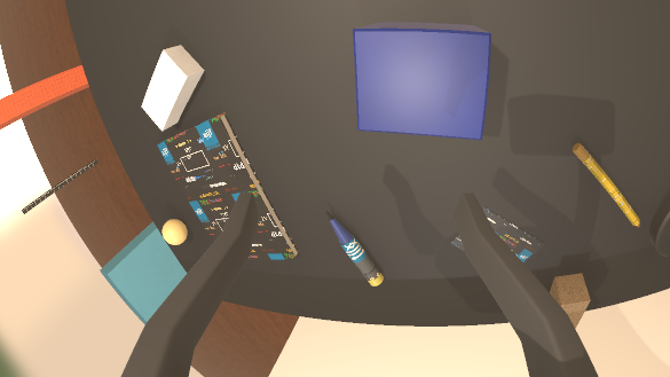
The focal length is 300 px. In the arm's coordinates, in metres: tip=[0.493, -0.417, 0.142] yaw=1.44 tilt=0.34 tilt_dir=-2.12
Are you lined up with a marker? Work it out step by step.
Marker: pixel (356, 253)
Where the gripper would land: (400, 107)
Error right in the picture: about -0.024 m
Error up in the picture: about -0.155 m
Picture right, in the arm's axes = (cos(yaw), sin(yaw)) = (cos(1.44), sin(1.44)) = (0.130, 0.991)
Picture up, in the arm's axes = (-sin(yaw), cos(yaw)) = (-0.991, 0.130)
Move = error right * picture right + error up * picture up = -0.024 * (0.130, 0.991) + (-0.155) * (-0.991, 0.130) = (0.150, -0.044) m
Target = tip + move = (0.493, -0.417) + (0.150, -0.044) = (0.643, -0.461) m
Length of the move = sqrt(0.150^2 + (-0.044)^2) = 0.156 m
Lined up (within 0.02 m)? 0.156 >= 0.02, so no
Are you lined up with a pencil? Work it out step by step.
Pencil: pixel (606, 182)
Where the gripper would land: (400, 107)
Error right in the picture: about 0.197 m
Error up in the picture: about -0.032 m
Picture right, in the arm's axes = (cos(yaw), sin(yaw)) = (cos(1.44), sin(1.44)) = (0.130, 0.991)
Picture up, in the arm's axes = (-sin(yaw), cos(yaw)) = (-0.991, 0.130)
Move = error right * picture right + error up * picture up = 0.197 * (0.130, 0.991) + (-0.032) * (-0.991, 0.130) = (0.057, 0.191) m
Target = tip + move = (0.493, -0.417) + (0.057, 0.191) = (0.550, -0.226) m
Length of the move = sqrt(0.057^2 + 0.191^2) = 0.199 m
Lined up (within 0.02 m)? 0.199 >= 0.02, so no
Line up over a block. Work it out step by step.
Block: pixel (422, 78)
Where the gripper would land: (400, 107)
Error right in the picture: about 0.016 m
Error up in the picture: about 0.044 m
Picture right, in the arm's axes = (cos(yaw), sin(yaw)) = (cos(1.44), sin(1.44)) = (0.130, 0.991)
Picture up, in the arm's axes = (-sin(yaw), cos(yaw)) = (-0.991, 0.130)
Move = error right * picture right + error up * picture up = 0.016 * (0.130, 0.991) + 0.044 * (-0.991, 0.130) = (-0.042, 0.022) m
Target = tip + move = (0.493, -0.417) + (-0.042, 0.022) = (0.451, -0.395) m
Length of the move = sqrt((-0.042)^2 + 0.022^2) = 0.047 m
Lined up already (within 0.02 m)? 0.047 >= 0.02, so no
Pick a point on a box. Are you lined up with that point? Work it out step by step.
Box: pixel (570, 296)
Where the gripper would land: (400, 107)
Error right in the picture: about 0.216 m
Error up in the picture: about -0.156 m
Picture right, in the arm's axes = (cos(yaw), sin(yaw)) = (cos(1.44), sin(1.44)) = (0.130, 0.991)
Picture up, in the arm's axes = (-sin(yaw), cos(yaw)) = (-0.991, 0.130)
Move = error right * picture right + error up * picture up = 0.216 * (0.130, 0.991) + (-0.156) * (-0.991, 0.130) = (0.183, 0.194) m
Target = tip + move = (0.493, -0.417) + (0.183, 0.194) = (0.676, -0.223) m
Length of the move = sqrt(0.183^2 + 0.194^2) = 0.267 m
Lined up (within 0.02 m)? 0.267 >= 0.02, so no
